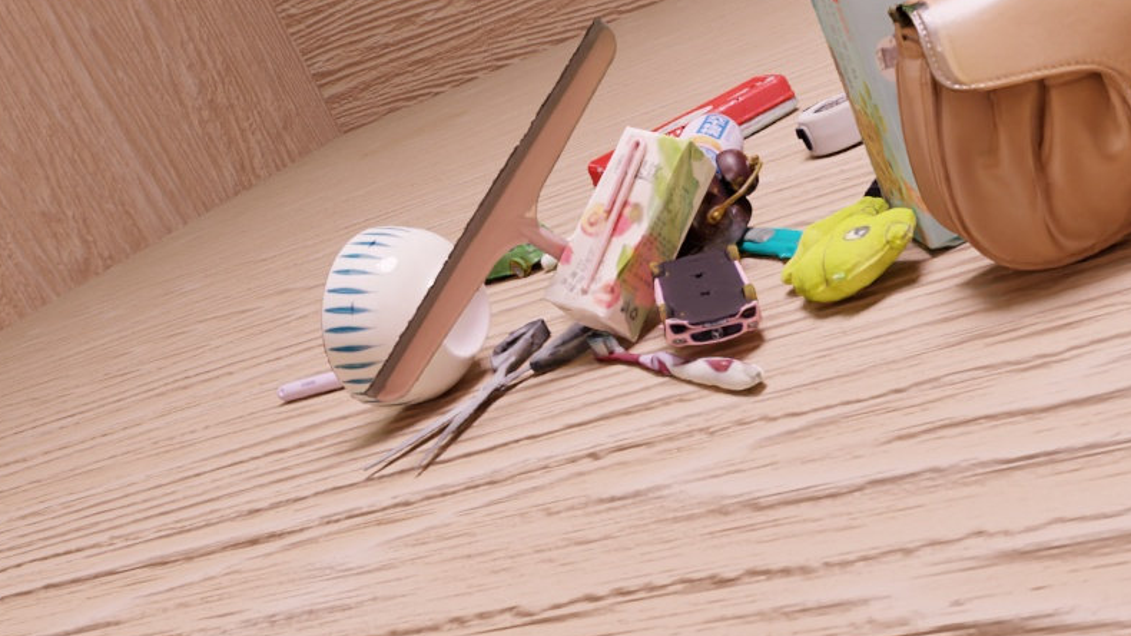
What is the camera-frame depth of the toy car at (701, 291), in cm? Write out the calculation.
Edge pixels: (659, 314), (755, 288)
Physical size across the view ≈ 5.5 cm
Size in pixels = √((755 - 659)² + (314 - 288)²) = 99 px
Focal length ≈ 1310 px
Depth = focal length · physical size / size in pixels = 1310 · 5.5 / 99 = 72.8 cm
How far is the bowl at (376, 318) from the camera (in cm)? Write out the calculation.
Edge pixels: (404, 227), (404, 405)
Physical size across the view ≈ 11.3 cm
Size in pixels = 405 - 227 = 178 px
Depth = focal length · physical size / size in pixels = 1310 · 11.3 / 178 = 83.2 cm
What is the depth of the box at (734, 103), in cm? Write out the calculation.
Edge pixels: (595, 184), (790, 84)
Physical size across the view ≈ 20.1 cm
Size in pixels = √((790 - 595)² + (184 - 84)²) = 219 px
Depth = focal length · physical size / size in pixels = 1310 · 20.1 / 219 = 120.2 cm
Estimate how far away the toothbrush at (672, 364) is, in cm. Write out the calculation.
Edge pixels: (588, 344), (763, 382)
Physical size across the view ≈ 9.6 cm
Size in pixels = √((763 - 588)² + (382 - 344)²) = 179 px
Depth = focal length · physical size / size in pixels = 1310 · 9.6 / 179 = 70.3 cm
